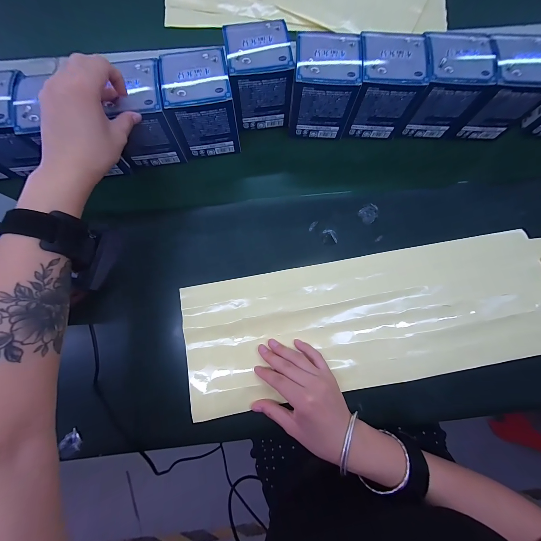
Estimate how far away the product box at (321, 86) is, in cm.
32.5
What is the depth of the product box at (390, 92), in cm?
33.0
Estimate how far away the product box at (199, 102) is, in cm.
32.3
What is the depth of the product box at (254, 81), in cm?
33.2
